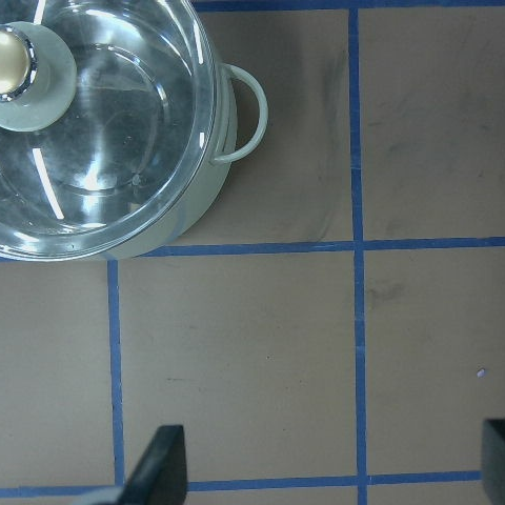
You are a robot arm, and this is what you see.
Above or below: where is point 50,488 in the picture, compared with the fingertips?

below

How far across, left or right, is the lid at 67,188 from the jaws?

left: 18.9 cm

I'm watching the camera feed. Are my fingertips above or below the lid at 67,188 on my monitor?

below

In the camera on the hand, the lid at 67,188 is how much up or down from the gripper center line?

up: 8.7 cm

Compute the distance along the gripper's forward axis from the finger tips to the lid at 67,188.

22.9 cm

